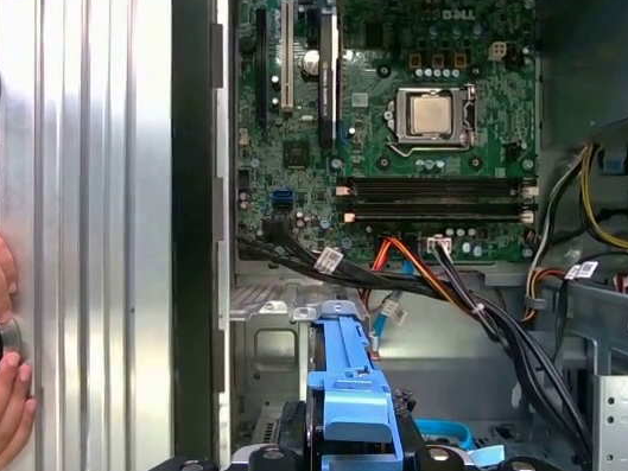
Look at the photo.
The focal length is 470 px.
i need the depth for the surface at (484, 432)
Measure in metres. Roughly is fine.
0.40 m
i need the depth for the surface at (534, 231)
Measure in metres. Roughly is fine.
0.38 m
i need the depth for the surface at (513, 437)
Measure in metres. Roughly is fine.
0.39 m
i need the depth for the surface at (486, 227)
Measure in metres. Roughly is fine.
0.38 m
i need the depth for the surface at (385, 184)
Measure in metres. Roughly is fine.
0.38 m
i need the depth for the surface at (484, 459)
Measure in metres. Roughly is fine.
0.20 m
